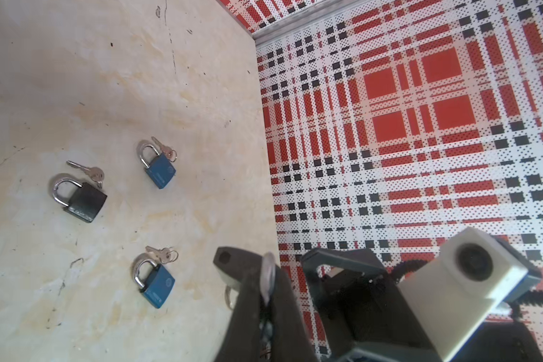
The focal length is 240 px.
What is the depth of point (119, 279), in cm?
28.5
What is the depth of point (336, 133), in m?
0.698
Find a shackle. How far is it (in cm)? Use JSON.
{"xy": [267, 274], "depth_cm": 8.5}
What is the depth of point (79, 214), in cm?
25.2
